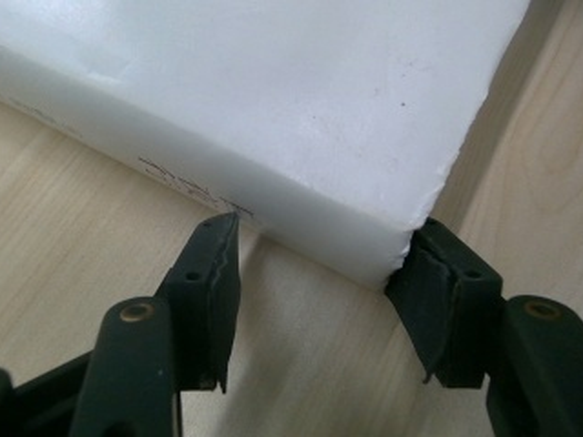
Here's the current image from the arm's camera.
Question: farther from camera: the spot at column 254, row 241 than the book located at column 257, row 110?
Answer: yes

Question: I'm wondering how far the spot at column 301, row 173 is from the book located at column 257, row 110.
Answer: I'd say 0.7 inches.

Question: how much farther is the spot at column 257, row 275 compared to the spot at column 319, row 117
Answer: by 1.2 inches

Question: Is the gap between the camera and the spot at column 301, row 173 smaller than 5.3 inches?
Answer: yes

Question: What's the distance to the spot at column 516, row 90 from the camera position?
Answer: Its depth is about 5.2 inches.

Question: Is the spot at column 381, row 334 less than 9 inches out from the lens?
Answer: yes

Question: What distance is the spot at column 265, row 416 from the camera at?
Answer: Roughly 4.0 inches.

